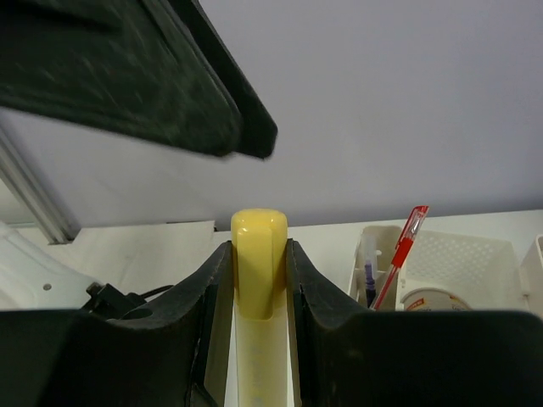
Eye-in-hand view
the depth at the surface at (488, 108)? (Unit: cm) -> approximately 46.3 cm
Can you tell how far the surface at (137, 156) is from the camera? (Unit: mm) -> approximately 539 mm
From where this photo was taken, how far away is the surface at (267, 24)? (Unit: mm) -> approximately 409 mm
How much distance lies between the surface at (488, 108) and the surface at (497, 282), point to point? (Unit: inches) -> approximately 9.6 in
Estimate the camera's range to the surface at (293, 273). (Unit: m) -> approximately 0.104 m
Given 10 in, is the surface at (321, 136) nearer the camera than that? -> no
